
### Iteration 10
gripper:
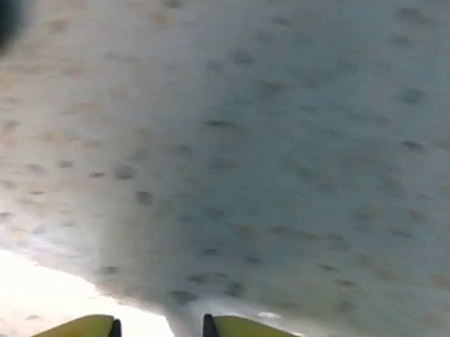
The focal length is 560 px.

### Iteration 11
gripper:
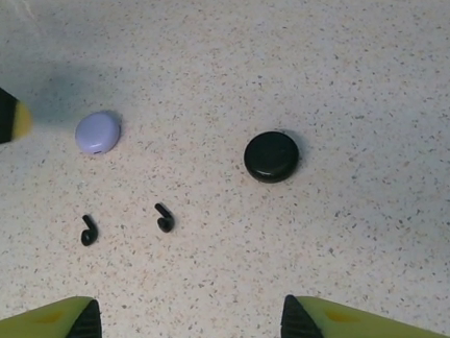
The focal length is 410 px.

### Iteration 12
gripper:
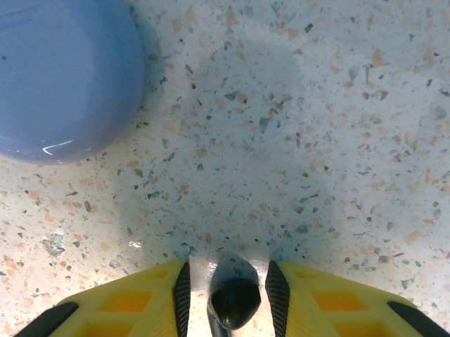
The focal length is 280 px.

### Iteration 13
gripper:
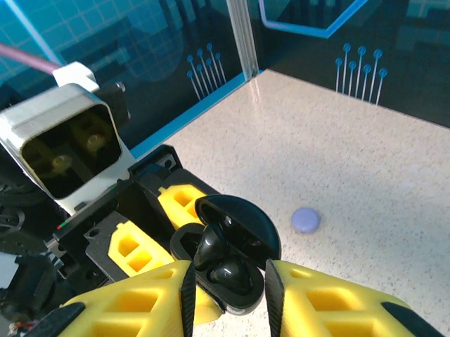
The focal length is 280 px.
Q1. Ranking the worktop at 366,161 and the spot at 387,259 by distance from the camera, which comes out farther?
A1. The worktop at 366,161.

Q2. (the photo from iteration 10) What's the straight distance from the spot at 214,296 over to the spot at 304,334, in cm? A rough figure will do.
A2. 2 centimeters.

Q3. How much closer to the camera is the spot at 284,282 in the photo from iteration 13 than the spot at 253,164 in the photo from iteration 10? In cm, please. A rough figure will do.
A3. 3 centimeters.

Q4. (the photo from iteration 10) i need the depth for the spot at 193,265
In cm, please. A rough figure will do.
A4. 11 centimeters.

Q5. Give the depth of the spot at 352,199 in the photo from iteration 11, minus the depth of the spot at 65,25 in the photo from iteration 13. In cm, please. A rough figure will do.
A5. -22 centimeters.

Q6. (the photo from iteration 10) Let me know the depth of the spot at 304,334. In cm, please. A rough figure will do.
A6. 11 centimeters.

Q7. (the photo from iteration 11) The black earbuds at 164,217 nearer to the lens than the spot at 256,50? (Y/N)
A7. Y.

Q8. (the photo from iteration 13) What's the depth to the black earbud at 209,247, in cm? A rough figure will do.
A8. 11 centimeters.

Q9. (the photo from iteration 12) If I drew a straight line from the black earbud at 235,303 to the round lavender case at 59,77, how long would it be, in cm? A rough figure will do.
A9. 8 centimeters.

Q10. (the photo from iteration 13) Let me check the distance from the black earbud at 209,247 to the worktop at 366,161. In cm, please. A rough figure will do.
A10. 54 centimeters.

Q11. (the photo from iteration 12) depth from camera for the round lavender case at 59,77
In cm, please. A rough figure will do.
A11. 6 centimeters.

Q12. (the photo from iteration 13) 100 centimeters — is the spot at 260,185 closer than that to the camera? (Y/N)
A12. Y.

